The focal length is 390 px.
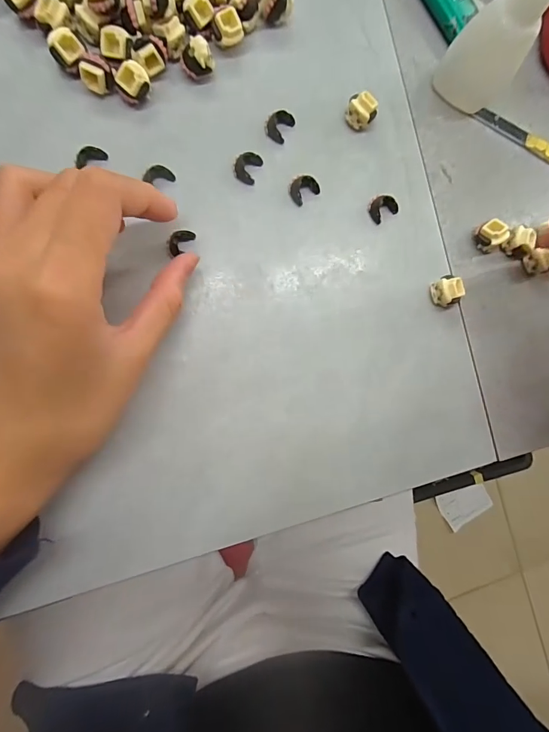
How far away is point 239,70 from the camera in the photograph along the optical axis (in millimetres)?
214

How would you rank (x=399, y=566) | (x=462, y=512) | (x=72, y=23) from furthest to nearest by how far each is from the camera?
(x=462, y=512) > (x=399, y=566) > (x=72, y=23)

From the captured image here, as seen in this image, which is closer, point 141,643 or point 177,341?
point 177,341

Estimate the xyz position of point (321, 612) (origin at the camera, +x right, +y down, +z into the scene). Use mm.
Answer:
(43, 224, 357)

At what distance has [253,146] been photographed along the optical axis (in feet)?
0.699

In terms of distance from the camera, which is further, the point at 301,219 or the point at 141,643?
the point at 141,643

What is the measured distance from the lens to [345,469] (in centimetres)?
21.5

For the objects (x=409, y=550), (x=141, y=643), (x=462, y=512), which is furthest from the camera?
(x=462, y=512)

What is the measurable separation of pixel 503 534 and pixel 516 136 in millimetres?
1075

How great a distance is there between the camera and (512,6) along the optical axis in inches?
7.20

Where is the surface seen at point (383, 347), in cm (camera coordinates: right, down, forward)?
(6.1, -1.1, 22.2)

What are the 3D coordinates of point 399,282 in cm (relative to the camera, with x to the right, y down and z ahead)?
(7.1, -4.8, 22.4)

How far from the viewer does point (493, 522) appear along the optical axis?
1029 mm

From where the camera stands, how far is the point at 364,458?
216mm

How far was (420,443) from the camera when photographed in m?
0.222

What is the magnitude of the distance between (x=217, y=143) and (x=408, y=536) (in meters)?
0.403

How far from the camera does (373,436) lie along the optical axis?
0.714 ft

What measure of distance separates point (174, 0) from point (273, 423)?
0.217 metres

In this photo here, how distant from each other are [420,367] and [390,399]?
0.027m

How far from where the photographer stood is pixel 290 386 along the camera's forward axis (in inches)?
8.39

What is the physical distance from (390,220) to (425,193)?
0.094 feet

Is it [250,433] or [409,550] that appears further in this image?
[409,550]

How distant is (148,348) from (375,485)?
140 mm
